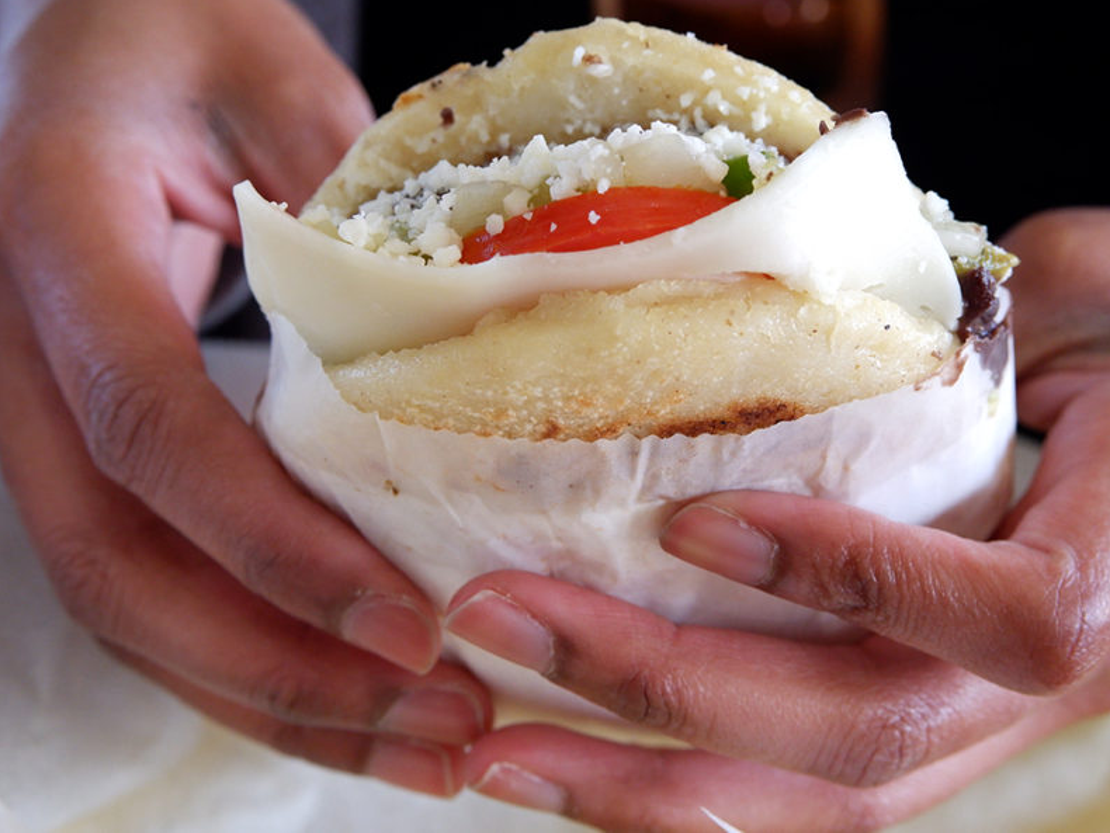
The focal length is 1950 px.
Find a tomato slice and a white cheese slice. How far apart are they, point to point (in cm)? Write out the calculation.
Tomato slice: pixel (596, 222), depth: about 28.7 cm
White cheese slice: pixel (752, 235), depth: about 28.1 cm
Gap across the image: about 2.3 cm
Depth gap = 28.7 - 28.1 = 0.6 cm
Distance = sqrt(gap across the image^2 + depth gap^2) = sqrt(2.3^2 + 0.6^2) = 2.4 cm
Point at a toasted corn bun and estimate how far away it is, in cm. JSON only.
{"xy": [654, 363], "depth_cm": 28.2}
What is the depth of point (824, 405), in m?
0.292
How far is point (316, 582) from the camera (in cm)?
31.9
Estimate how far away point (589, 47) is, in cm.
31.1
